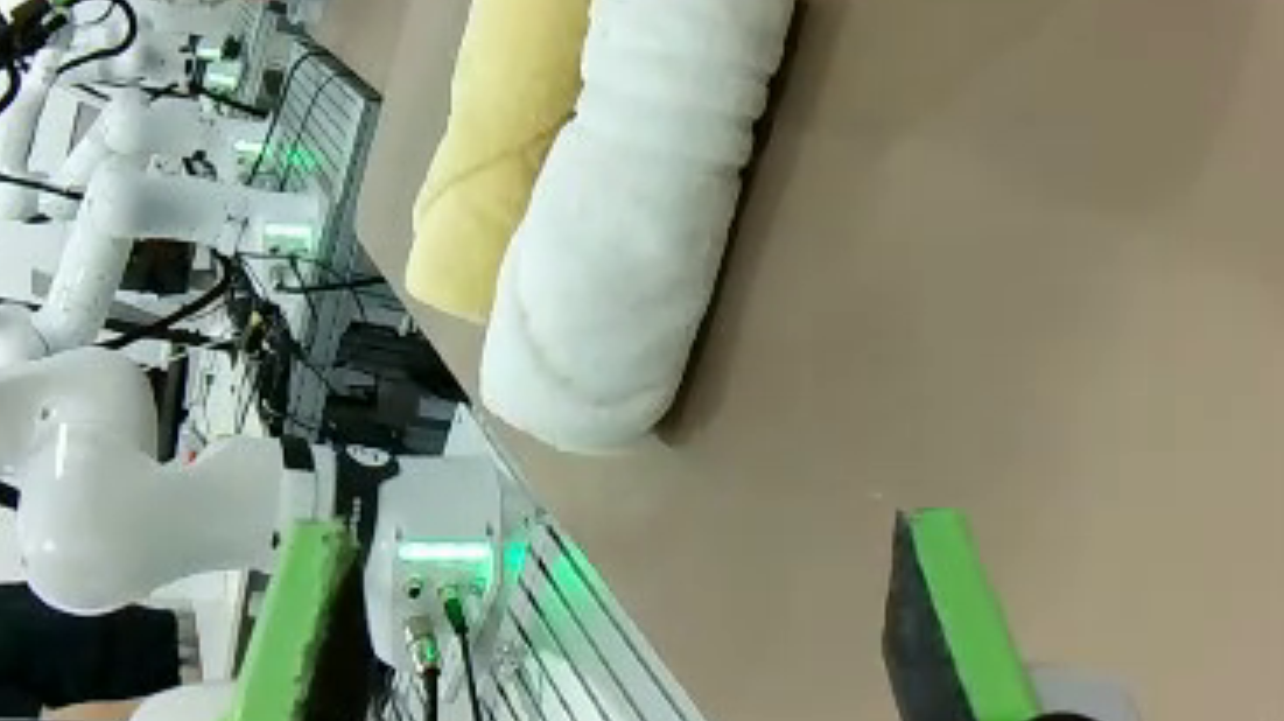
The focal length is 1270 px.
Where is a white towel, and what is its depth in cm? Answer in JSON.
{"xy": [624, 229], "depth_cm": 49.2}
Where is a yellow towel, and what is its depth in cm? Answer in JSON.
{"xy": [516, 85], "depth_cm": 64.9}
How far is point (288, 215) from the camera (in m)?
2.071
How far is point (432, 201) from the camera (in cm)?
67.2
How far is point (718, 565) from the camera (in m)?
0.483
